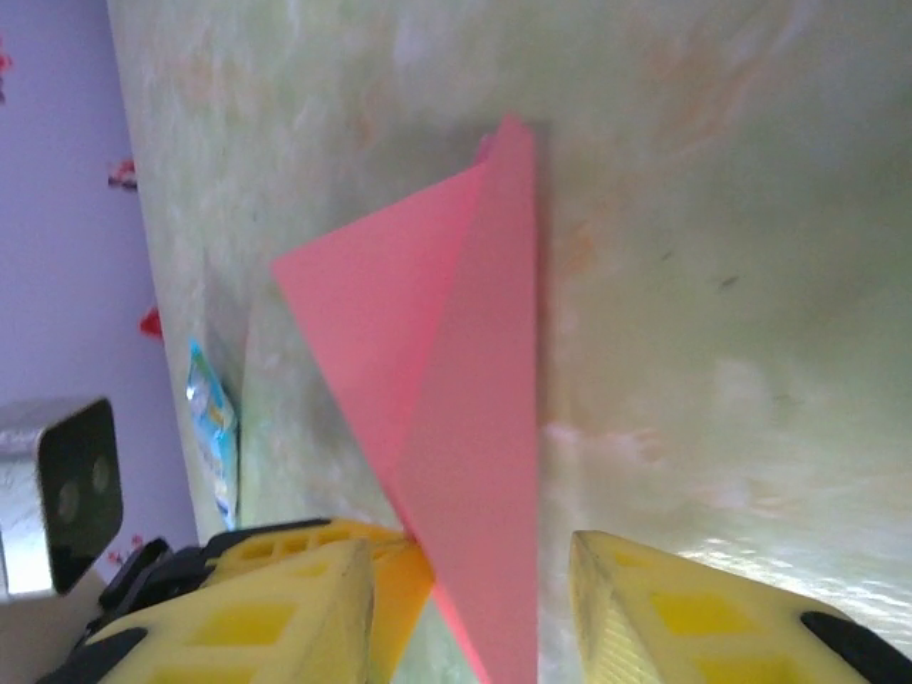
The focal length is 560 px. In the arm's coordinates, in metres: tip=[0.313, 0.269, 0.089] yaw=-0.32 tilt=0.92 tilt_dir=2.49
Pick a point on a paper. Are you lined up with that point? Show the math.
Paper: at (413, 299)
Where the gripper would land if lowered vertically: (702, 450)
Error right in the picture ≈ -0.061 m
Error up in the picture ≈ 0.039 m
Picture right, in the arm's axes = (cos(yaw), sin(yaw)) = (cos(-0.32), sin(-0.32)) = (0.949, -0.315)
Picture up, in the arm's axes = (-sin(yaw), cos(yaw)) = (0.315, 0.949)
Move = error right * picture right + error up * picture up = -0.061 * (0.949, -0.315) + 0.039 * (0.315, 0.949) = (-0.046, 0.056) m
New position = tip + move = (0.313, 0.269) + (-0.046, 0.056) = (0.267, 0.325) m
Distance to move = sqrt((-0.046)^2 + 0.056^2) = 0.072 m
Lined up (within 0.02 m)? 0.072 >= 0.02, so no
